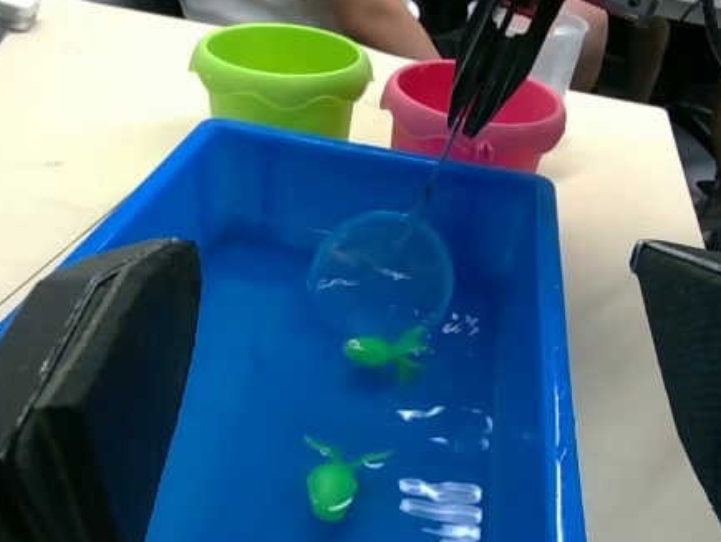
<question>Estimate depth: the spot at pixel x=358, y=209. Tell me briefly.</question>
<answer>Around 35.4 centimeters.</answer>
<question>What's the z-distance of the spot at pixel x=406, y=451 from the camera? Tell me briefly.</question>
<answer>26.6 centimeters from the camera.</answer>
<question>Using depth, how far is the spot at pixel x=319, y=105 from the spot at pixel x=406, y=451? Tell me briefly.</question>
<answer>Somewhere around 21.9 centimeters.</answer>
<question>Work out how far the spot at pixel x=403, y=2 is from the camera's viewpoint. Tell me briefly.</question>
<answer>Depth: 88.3 centimeters.</answer>
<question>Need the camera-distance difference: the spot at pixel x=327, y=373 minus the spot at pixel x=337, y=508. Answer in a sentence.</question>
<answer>Depth difference is 6.7 centimeters.</answer>
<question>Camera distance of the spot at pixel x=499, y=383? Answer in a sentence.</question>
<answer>The depth is 29.0 centimeters.</answer>
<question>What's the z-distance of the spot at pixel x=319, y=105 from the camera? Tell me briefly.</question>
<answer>39.3 centimeters, roughly.</answer>
